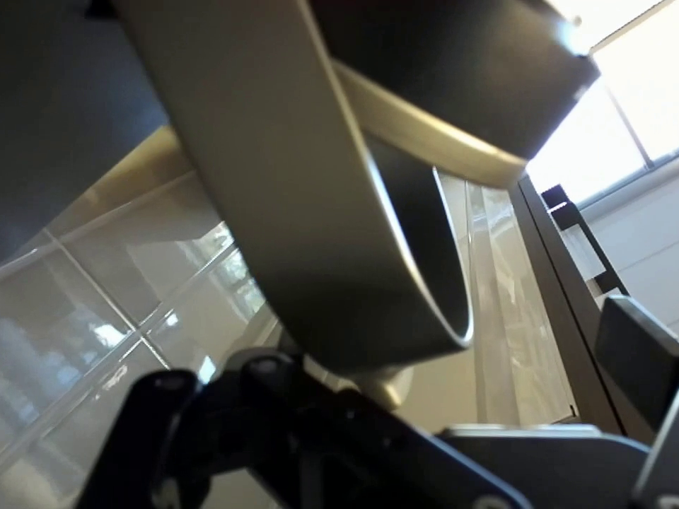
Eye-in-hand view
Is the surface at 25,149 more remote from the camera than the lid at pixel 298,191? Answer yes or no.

Yes

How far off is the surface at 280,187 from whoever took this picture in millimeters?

98 mm

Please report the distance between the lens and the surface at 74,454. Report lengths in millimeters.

390 mm

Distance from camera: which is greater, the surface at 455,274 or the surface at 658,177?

The surface at 658,177

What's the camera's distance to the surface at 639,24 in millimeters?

3280 mm

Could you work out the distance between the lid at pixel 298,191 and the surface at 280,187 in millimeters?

4 mm

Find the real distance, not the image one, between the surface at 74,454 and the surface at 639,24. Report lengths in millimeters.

3944 mm

